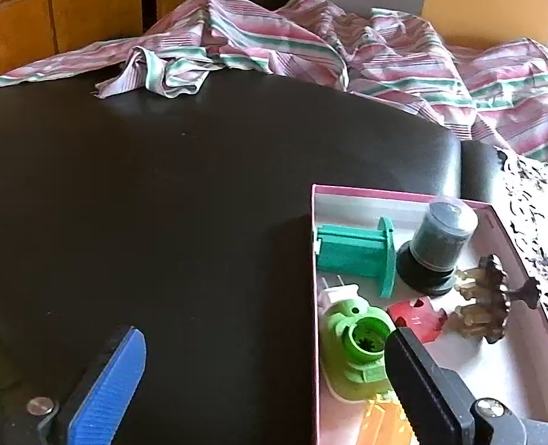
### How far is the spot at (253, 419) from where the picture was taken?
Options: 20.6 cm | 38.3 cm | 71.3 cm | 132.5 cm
20.6 cm

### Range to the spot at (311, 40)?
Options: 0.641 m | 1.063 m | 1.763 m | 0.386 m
0.641 m

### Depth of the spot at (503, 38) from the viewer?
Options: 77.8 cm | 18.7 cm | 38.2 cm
77.8 cm

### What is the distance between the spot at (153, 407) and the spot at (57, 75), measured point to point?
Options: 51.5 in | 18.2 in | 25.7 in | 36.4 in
25.7 in

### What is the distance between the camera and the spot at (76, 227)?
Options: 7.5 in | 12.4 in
12.4 in

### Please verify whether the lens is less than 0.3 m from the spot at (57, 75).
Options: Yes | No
No

